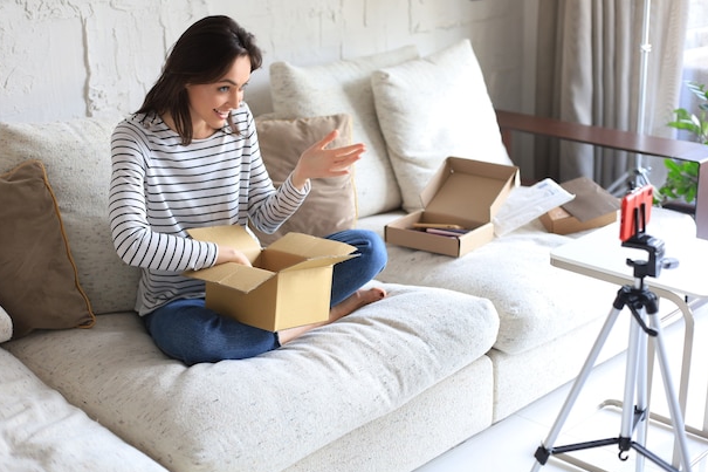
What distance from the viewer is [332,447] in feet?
6.45

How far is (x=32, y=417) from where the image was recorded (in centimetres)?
181

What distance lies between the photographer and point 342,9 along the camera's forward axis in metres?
3.23

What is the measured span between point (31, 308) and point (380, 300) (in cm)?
83

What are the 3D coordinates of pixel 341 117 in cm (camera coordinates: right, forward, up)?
(-4, 279, 35)

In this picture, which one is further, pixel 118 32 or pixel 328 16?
pixel 328 16

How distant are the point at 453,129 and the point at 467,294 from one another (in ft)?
2.71

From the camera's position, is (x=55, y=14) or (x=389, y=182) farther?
(x=389, y=182)

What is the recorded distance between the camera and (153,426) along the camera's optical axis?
5.84 ft

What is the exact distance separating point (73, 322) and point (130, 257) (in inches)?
11.2

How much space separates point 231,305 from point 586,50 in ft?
7.01

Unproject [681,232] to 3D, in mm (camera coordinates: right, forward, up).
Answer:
(972, 2795, 10)

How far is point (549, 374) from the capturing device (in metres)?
2.48

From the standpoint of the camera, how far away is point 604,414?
97.6 inches

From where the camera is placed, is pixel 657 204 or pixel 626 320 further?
pixel 657 204

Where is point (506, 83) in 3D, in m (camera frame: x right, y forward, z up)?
(0.64, 3.94, 0.64)

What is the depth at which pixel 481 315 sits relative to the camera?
2227mm

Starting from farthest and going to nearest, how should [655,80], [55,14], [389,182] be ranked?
[655,80] > [389,182] > [55,14]

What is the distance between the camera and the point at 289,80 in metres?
2.84

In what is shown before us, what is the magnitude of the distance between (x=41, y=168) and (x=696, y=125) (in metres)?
2.30

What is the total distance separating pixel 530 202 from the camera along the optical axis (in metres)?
2.83

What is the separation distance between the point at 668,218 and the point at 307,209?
1106 millimetres

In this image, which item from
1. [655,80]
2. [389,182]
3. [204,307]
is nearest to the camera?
[204,307]
